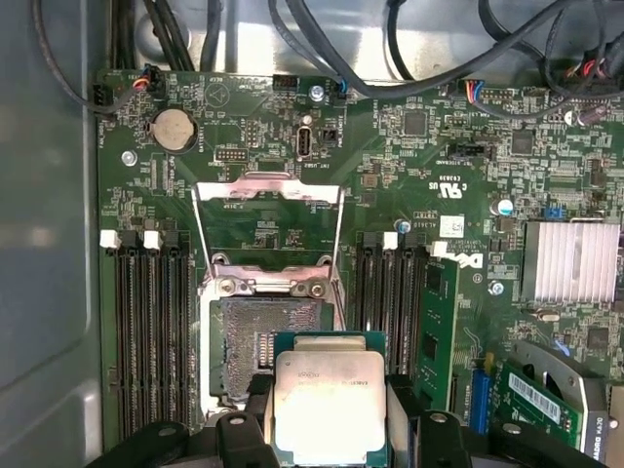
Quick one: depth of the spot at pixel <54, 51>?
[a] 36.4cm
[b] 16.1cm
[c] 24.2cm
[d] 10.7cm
b
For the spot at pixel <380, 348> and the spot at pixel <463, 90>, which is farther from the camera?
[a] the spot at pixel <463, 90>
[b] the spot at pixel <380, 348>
a
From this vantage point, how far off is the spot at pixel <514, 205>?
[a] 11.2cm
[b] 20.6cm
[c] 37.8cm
b
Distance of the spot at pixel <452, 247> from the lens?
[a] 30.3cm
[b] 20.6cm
b
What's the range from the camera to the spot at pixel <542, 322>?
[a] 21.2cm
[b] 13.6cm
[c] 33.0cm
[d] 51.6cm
a
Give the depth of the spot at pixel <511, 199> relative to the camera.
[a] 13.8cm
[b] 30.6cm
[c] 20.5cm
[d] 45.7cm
c
